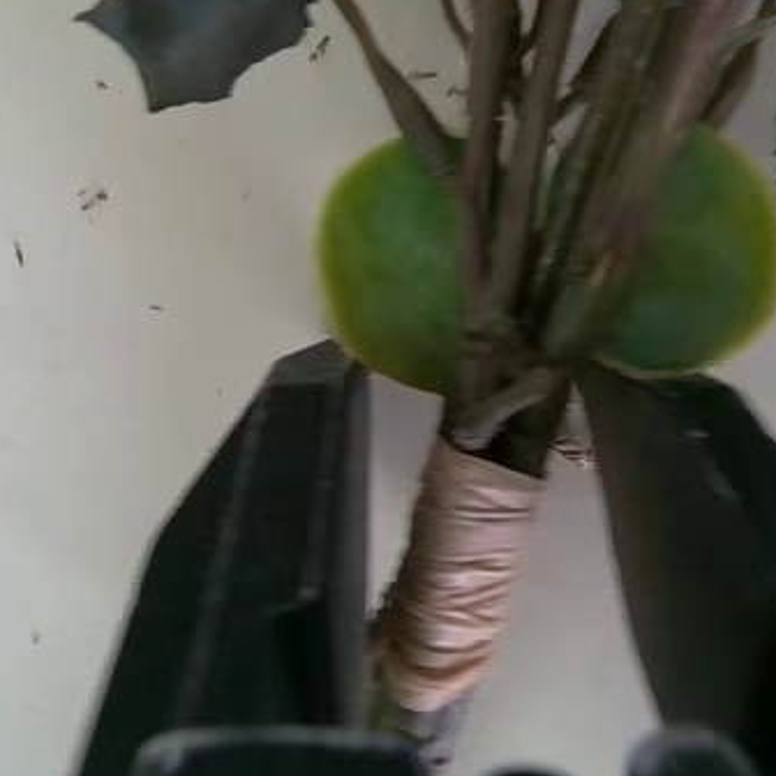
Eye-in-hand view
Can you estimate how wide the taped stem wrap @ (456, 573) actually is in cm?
1.2
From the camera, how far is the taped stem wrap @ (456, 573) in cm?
9.4
